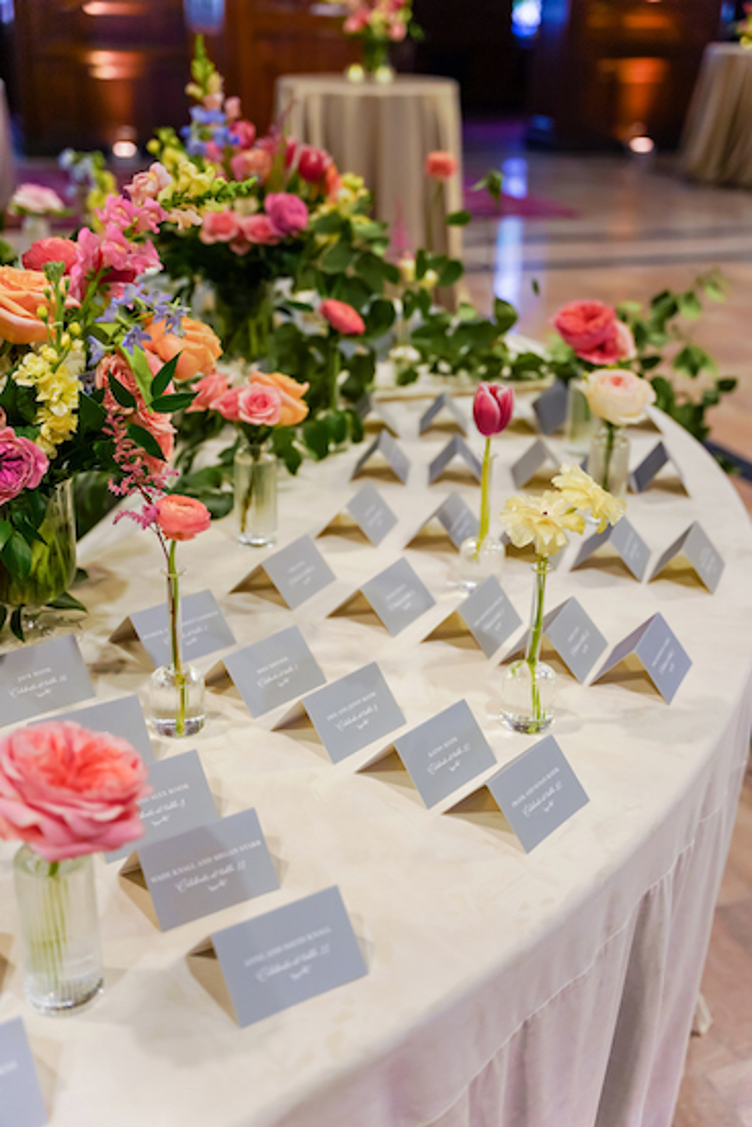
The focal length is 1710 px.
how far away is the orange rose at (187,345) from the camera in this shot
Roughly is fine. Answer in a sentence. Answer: The camera sees the orange rose at (187,345) at a depth of 127 centimeters.
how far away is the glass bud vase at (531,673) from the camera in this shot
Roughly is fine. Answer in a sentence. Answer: The camera sees the glass bud vase at (531,673) at a depth of 124 centimeters.
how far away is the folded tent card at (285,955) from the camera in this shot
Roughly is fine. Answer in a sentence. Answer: The camera sees the folded tent card at (285,955) at a depth of 102 centimeters.
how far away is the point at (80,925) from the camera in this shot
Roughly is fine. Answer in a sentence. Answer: The camera sees the point at (80,925) at a depth of 99 centimeters.
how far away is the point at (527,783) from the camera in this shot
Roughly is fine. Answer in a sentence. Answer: The camera sees the point at (527,783) at a depth of 115 centimeters.
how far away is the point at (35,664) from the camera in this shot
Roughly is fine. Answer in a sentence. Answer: The camera sees the point at (35,664) at a depth of 126 centimeters.
